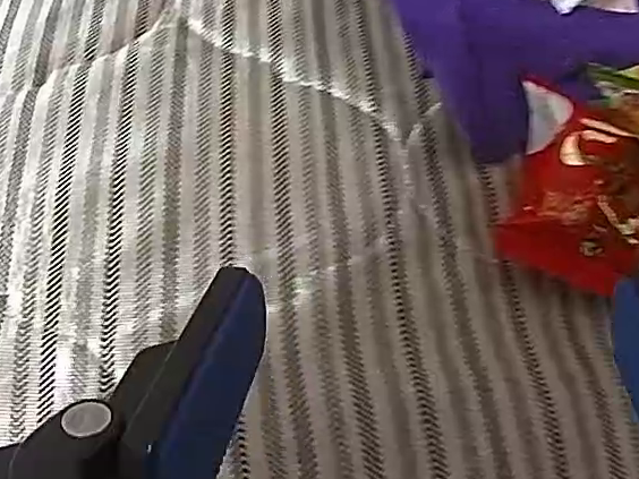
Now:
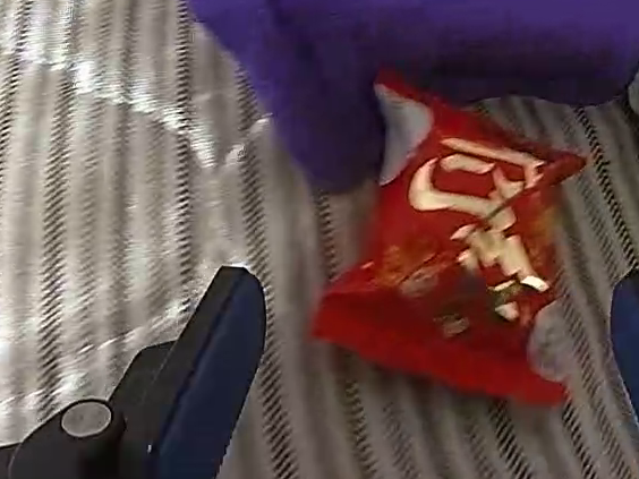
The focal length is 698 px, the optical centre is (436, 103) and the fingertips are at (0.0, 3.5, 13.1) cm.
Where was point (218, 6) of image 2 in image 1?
[415, 20]
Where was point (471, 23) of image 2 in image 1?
[598, 40]
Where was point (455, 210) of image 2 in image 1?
[594, 166]
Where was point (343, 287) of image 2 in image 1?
[516, 220]
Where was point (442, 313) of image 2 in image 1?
[585, 239]
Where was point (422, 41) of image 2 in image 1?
[563, 52]
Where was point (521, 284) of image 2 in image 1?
[636, 223]
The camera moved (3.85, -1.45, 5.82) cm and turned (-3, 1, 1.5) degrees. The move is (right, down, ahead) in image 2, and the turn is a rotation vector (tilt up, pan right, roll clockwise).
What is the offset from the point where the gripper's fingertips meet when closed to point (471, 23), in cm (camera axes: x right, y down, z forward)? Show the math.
Same point in image 1: (598, 40)
Lens distortion: small
Without the rotation = (598, 40) rotated by (3, -1, -1.5) degrees = (584, -1)
Shift in x = 584 - 471 = 113 px
Pixels from centre = 584 - 436 = 148 px
Depth = (focal length * move right - pixels from centre * move ahead) / shift = (698 * 3.85 - 148 * 5.82) / 113 = (2687.3 - 861.36) / 113 = 1825.94 / 113 = 16.2 cm
Right of the camera = (x - centre x) * depth / focal length = (471 - 436) * 16.2 / 698 = 0.8 cm
Down from the camera = (y - centre y) * depth / focal length = (23 - 103) * 16.2 / 698 = -1.9 cm
From the fingertips = (right, down, depth) - fingertips = (0.8, -1.9, 16.2) - (0.0, 3.5, 13.1) = (0.8, -5.4, 3.1) cm
Would the fingertips close on that exact spot? no
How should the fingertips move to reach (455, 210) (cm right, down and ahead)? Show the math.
Same point in image 1: (594, 166)
Lens distortion: small
Without the rotation = (594, 166) rotated by (3, -1, -1.5) degrees = (582, 125)
Shift in x = 582 - 455 = 127 px
Pixels from centre = 582 - 436 = 146 px
Depth = (focal length * move right - pixels from centre * move ahead) / shift = (698 * 3.85 - 146 * 5.82) / 127 = (2687.3 - 849.72) / 127 = 1837.58 / 127 = 14.5 cm
Right of the camera = (x - centre x) * depth / focal length = (455 - 436) * 14.5 / 698 = 0.4 cm
Down from the camera = (y - centre y) * depth / focal length = (210 - 103) * 14.5 / 698 = 2.2 cm
From the fingertips = (right, down, depth) - fingertips = (0.4, 2.2, 14.5) - (0.0, 3.5, 13.1) = (0.4, -1.3, 1.4) cm
Would the fingertips close on that exact spot? no
